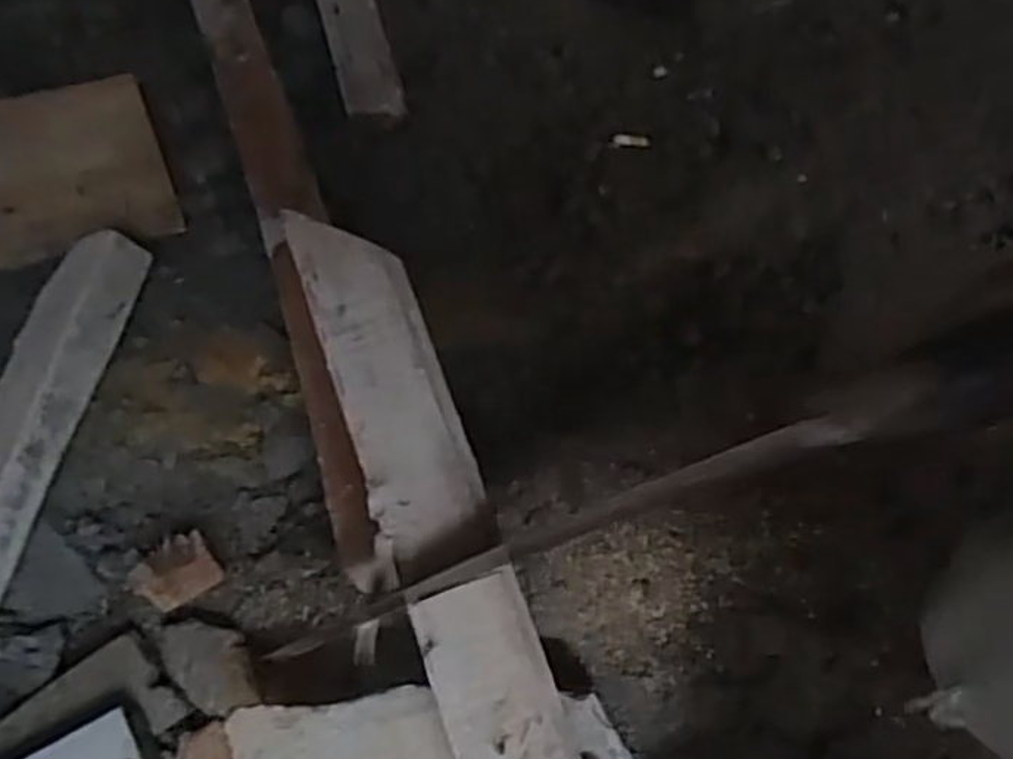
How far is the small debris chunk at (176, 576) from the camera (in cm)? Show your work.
Edge pixels: (137, 595), (210, 551)
Physical size: about 6.1 cm
Apparent size = sqrt((210 - 137)^2 + (595 - 551)^2) = 85 px
Focal length: about 920 px
Depth = focal length * physical size / apparent size = 920 * 6.1 / 85 = 66.0 cm
